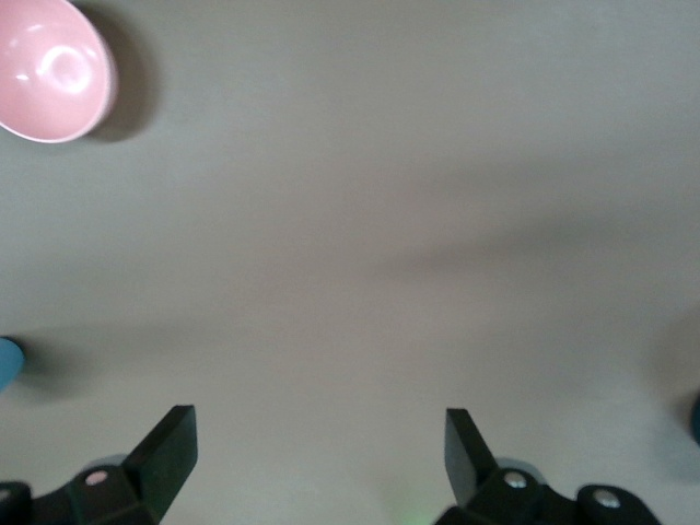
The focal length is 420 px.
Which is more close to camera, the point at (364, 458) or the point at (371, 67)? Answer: the point at (371, 67)
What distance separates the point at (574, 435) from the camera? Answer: ~23.6 inches
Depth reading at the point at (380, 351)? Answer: ~21.8 inches
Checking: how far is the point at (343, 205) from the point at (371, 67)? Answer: ~5.9 inches
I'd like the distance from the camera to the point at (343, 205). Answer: ~19.4 inches
